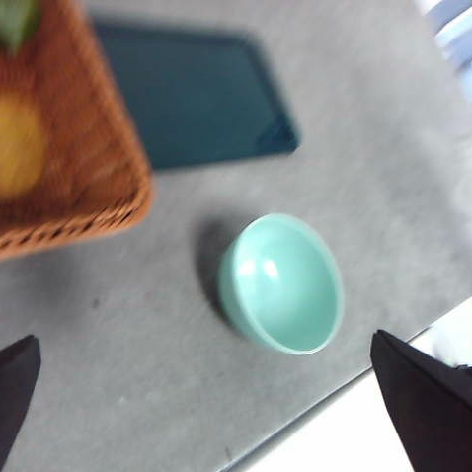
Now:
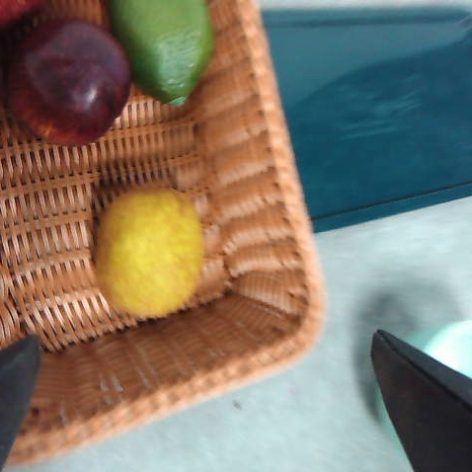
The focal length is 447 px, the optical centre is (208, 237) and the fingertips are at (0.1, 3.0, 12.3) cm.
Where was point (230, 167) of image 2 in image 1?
[66, 104]
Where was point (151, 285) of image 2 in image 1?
out of view
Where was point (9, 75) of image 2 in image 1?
out of view
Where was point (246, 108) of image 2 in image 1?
[71, 56]
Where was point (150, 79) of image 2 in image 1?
out of view
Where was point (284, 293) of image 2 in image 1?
[120, 186]
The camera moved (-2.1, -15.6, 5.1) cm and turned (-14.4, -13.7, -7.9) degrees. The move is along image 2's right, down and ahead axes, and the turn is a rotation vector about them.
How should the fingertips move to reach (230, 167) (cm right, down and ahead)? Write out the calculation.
In image 1: (66, 104)
Lens distortion: small
With the camera's turn undone = (66, 104) rotated by (14.4, 13.7, 7.9) degrees = (197, -35)
Disparity in y = -35 − 167 = -202 px
Pixels from centre = -35 − 237 = -272 px
Depth = (focal length × move down − pixels from centre × move ahead) / disparity = (447 × (-15.6) − (-272) × 5.1) / (-202) = (-6973.2 − (-1387.2)) / (-202) = -5586 / (-202) = 27.7 cm
Right of the camera = (x − centre x) × depth / focal length = (230 − 208) × 27.7 / 447 = 1.4 cm
Down from the camera = (y − centre y) × depth / focal length = (167 − 237) × 27.7 / 447 = -4.3 cm
From the fingertips = (right, down, depth) − fingertips = (1.4, -4.3, 27.7) − (0.1, 3.0, 12.3) = (1.3, -7.3, 15.4) cm
Between the fingers? no
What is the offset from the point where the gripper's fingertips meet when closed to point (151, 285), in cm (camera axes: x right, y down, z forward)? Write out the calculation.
In image 1: out of view, so can't triangulate
Estimated depth ≈ 23.0 cm
Right of the camera = (x − centre x) × depth / focal length = (151 − 208) × 23.0 / 447 = -2.9 cm
Down from the camera = (y − centre y) × depth / focal length = (285 − 237) × 23.0 / 447 = 2.5 cm
From the fingertips = (right, down, depth) − fingertips = (-2.9, 2.5, 23.0) − (0.1, 3.0, 12.3) = (-3.0, -0.5, 10.7) cm
Between the fingers? no
